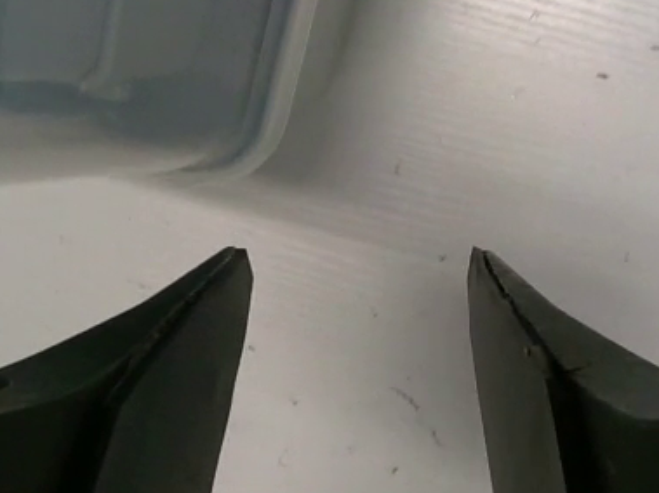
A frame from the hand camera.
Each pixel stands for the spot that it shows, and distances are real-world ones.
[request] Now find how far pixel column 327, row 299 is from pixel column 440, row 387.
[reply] Approx. 6.3cm
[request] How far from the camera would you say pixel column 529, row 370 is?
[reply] Approx. 9.2cm
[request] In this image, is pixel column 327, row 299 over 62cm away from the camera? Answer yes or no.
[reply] No
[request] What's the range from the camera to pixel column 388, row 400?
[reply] Approx. 31.1cm
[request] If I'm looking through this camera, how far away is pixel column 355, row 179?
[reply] Approx. 29.0cm
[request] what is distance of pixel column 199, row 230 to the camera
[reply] Approx. 31.4cm
